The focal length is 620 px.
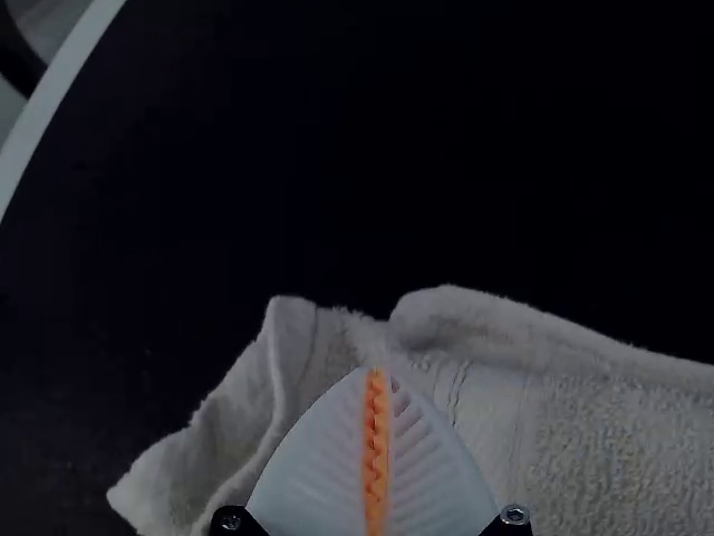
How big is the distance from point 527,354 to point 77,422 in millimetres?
240

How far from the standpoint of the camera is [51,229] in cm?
40.5

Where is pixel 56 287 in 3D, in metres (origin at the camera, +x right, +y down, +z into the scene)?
(-0.205, 0.005, 0.363)

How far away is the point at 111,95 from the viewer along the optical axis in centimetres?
45.6

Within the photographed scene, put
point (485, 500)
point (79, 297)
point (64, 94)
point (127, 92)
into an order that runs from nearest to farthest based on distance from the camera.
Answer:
point (485, 500)
point (79, 297)
point (127, 92)
point (64, 94)

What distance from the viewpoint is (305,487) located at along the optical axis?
0.108 m

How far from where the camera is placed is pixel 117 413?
277 mm

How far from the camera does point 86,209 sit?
384 mm

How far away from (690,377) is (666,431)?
0.059ft

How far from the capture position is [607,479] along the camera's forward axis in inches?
5.94

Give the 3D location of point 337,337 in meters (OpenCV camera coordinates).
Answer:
(-0.009, 0.019, 0.206)

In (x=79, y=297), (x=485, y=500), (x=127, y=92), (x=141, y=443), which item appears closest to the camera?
(x=485, y=500)

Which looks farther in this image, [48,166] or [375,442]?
[48,166]

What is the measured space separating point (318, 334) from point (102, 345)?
0.161 metres

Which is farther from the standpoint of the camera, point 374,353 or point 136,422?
point 136,422

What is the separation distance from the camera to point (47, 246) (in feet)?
1.302

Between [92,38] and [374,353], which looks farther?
[92,38]

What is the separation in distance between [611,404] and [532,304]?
0.161 ft

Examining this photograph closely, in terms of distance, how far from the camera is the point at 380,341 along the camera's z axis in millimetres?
197

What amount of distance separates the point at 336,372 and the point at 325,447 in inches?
3.27

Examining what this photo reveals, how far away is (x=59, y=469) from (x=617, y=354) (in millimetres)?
282

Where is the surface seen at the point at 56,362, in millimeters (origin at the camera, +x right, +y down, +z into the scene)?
(-186, 50, 326)

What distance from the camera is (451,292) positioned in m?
0.201
